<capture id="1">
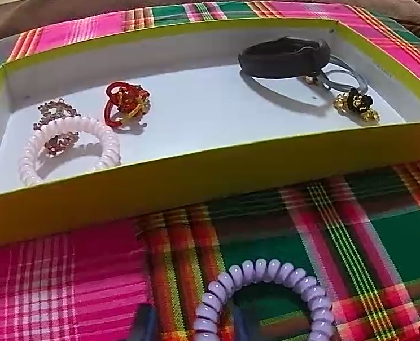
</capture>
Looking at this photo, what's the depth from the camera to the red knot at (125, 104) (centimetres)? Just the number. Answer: 20
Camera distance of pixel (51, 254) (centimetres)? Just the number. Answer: 14
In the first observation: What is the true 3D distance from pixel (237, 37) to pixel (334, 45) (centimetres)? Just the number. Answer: 9
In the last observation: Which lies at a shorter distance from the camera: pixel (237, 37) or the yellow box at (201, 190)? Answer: yellow box at (201, 190)
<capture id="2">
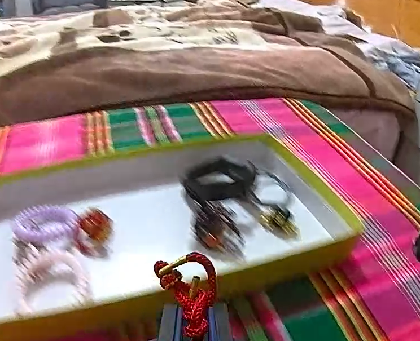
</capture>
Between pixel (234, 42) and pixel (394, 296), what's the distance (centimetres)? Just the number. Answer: 107
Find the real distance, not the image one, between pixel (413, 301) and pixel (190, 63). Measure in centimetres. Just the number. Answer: 77
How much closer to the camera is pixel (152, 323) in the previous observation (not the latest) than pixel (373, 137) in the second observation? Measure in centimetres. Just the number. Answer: 86
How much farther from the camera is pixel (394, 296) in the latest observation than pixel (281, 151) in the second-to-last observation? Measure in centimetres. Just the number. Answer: 8
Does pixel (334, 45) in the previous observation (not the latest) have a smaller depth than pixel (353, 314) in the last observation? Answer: no
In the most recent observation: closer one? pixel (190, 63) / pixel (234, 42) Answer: pixel (190, 63)
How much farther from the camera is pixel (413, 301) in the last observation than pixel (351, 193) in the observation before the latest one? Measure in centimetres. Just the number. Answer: 5
